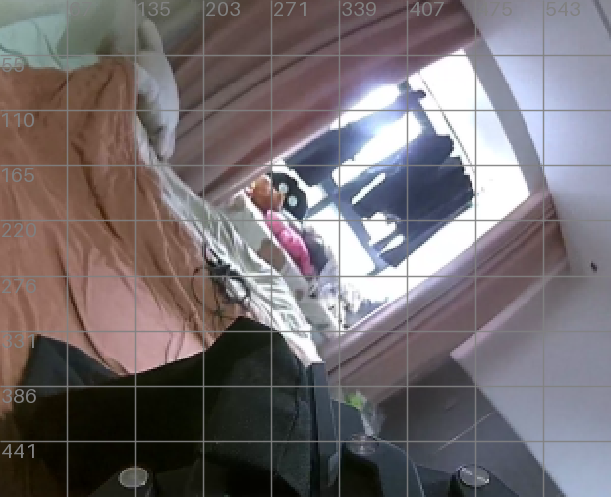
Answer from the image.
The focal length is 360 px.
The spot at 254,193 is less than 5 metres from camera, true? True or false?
true

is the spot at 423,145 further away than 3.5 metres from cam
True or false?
false

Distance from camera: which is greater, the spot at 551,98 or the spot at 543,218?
The spot at 543,218, it's more distant.

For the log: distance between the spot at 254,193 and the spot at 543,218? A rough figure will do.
Estimated: 2.0 metres.

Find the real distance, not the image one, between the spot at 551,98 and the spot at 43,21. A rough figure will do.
roughly 2.3 metres

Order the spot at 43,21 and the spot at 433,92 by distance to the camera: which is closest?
I'd say the spot at 43,21.

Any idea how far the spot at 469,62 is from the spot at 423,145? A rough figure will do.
Best guess: 0.7 metres.

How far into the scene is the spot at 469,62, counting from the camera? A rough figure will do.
I'd estimate 1.9 metres.

